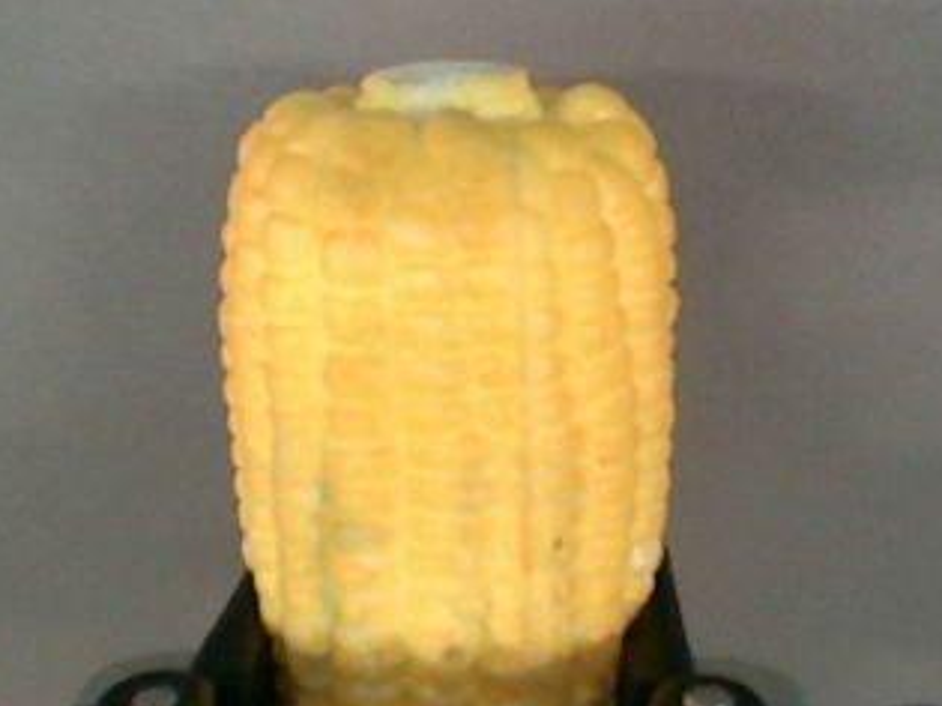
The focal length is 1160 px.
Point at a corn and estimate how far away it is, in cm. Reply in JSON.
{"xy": [450, 303], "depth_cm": 11.1}
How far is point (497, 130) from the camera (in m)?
0.119
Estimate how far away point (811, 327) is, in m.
0.187
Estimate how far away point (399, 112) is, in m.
0.122
